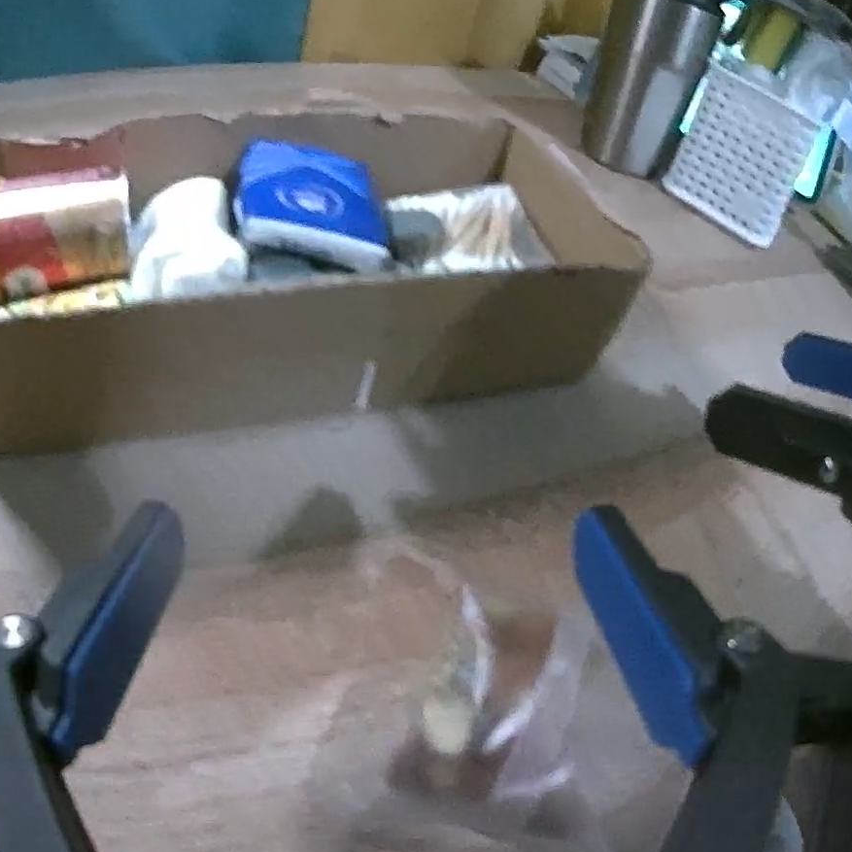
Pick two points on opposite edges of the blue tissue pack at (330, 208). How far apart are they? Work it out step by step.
Actual size ≈ 5.9 cm
Endpoints: (237, 186), (385, 221)
Size in pixels = √((385 - 237)² + (221 - 186)²) = 152 px
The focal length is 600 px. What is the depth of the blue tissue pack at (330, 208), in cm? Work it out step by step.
Distance = focal length · actual size / size in pixels = 600 · 5.9 / 152 = 23.3 cm
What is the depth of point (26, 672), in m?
0.064
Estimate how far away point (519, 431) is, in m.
0.232
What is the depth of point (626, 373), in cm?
26.7
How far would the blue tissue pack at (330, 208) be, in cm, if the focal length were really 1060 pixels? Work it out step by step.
Distance = focal length · actual size / size in pixels = 1060 · 5.9 / 152 = 41.1 cm
